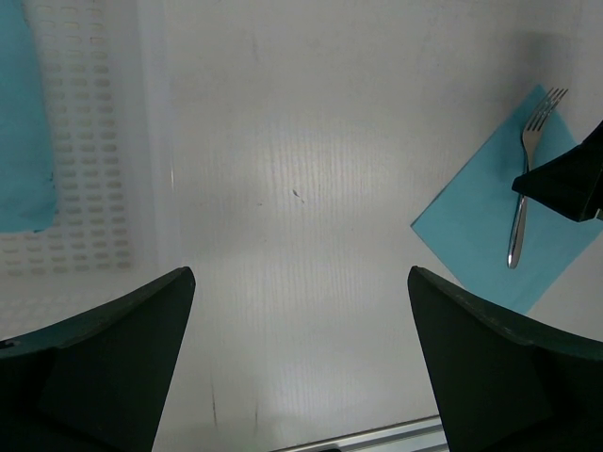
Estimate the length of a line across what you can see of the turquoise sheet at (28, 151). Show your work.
True size ≈ 14.1 cm
Opposite edges: (28, 24), (28, 231)
Size in the image = 231 - 24 = 207 px
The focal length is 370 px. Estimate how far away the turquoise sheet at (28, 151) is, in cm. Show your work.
Distance from the camera = focal length · true size / size in the image = 370 · 14.1 / 207 = 25.2 cm
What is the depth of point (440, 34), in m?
0.34
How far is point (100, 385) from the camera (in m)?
0.08
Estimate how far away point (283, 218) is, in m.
0.34
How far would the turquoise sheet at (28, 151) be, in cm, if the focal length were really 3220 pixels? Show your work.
Distance from the camera = focal length · true size / size in the image = 3220 · 14.1 / 207 = 219.3 cm
